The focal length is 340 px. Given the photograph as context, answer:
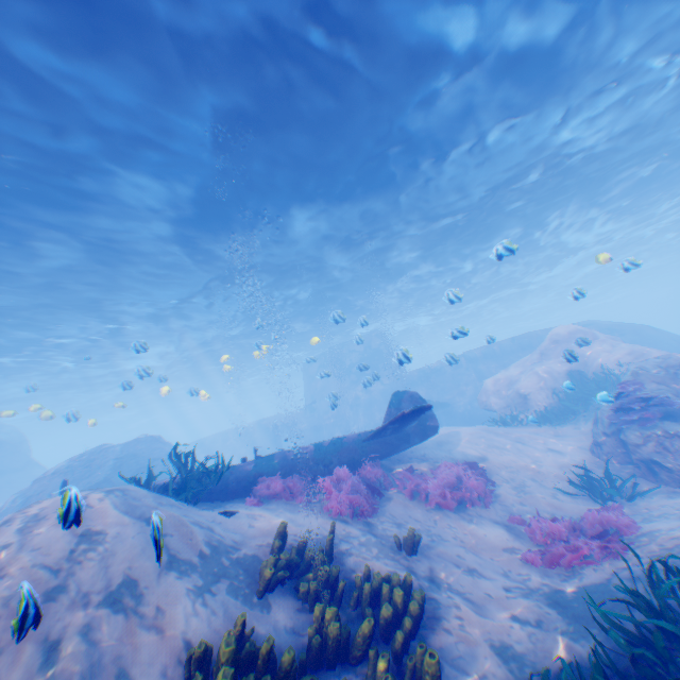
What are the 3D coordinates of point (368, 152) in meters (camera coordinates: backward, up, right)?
(-12.24, 6.75, 1.01)

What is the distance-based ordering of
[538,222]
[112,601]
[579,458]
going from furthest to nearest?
1. [538,222]
2. [579,458]
3. [112,601]

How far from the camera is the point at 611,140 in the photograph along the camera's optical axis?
15.2 metres

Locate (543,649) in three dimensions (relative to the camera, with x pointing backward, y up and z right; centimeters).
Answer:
(-471, -429, 282)

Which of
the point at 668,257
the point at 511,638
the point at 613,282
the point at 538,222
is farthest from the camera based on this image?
the point at 613,282

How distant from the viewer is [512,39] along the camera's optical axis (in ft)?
31.2

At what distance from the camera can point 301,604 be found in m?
5.19

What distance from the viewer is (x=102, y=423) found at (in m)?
54.8

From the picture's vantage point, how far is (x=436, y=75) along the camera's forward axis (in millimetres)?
9984

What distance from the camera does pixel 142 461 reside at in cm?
1905

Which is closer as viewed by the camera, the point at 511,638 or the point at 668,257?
the point at 511,638

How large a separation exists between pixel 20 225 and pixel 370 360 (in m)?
24.6

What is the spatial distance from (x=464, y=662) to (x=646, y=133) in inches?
837

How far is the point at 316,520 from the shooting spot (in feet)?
24.7

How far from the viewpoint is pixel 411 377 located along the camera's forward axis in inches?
1107

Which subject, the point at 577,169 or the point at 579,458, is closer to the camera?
the point at 579,458

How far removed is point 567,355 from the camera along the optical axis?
31.5 ft

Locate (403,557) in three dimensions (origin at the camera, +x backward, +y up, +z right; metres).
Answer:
(-6.57, -4.20, 1.22)

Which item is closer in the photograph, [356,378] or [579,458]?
[579,458]

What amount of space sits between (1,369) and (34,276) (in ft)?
46.1

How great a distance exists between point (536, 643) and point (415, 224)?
17.0 meters

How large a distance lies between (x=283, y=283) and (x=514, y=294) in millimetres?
30456

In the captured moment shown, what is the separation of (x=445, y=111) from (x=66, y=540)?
1433 centimetres
